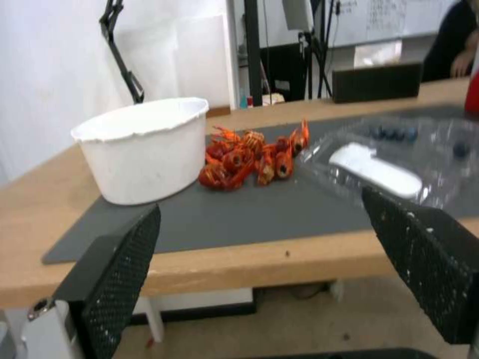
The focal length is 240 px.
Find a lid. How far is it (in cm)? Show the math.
Location: (374, 167)
Edges: (338, 150), (421, 189)
Apparent size = √((421 - 338)² + (189 - 150)²) = 92 px
Physical size ≈ 11.8 cm
Depth = focal length × physical size / apparent size = 240 × 11.8 / 92 = 30.8 cm
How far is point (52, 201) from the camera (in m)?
0.428
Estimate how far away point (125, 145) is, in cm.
32.8
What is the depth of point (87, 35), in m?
0.767
